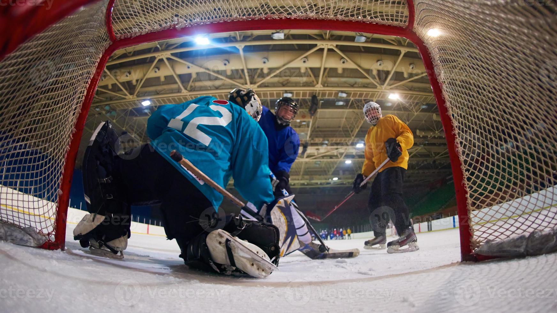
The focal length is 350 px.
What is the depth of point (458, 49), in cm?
208.7
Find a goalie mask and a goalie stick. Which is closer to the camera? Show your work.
Goalie mask: pixel (247, 101), depth ~ 270.5 cm
Goalie stick: pixel (212, 183), depth ~ 197.1 cm
Compare the depths: 197.1 < 270.5
Answer: goalie stick
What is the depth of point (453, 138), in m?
1.992
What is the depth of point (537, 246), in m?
1.514
